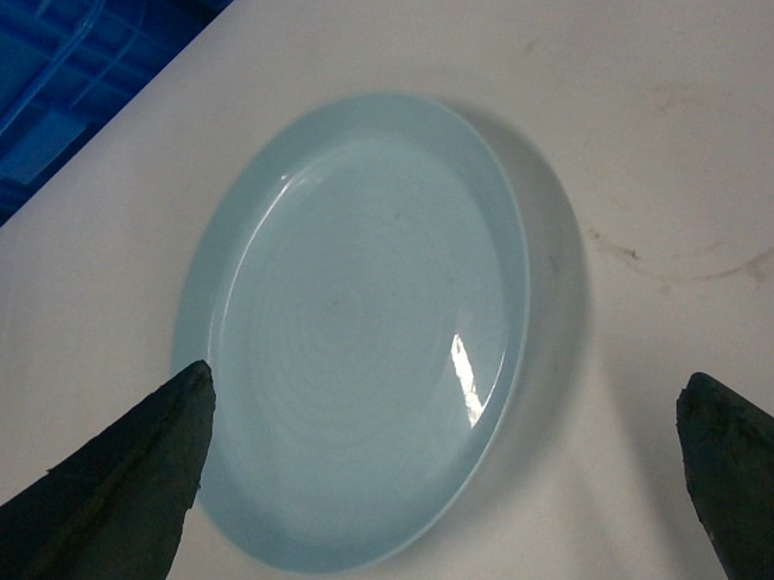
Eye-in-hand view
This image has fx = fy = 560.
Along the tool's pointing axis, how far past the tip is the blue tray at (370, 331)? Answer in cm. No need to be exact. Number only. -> 10
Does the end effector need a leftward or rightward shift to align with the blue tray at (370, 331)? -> left
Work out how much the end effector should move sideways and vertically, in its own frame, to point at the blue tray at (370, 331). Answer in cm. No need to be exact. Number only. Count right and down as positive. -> (-2, 7)
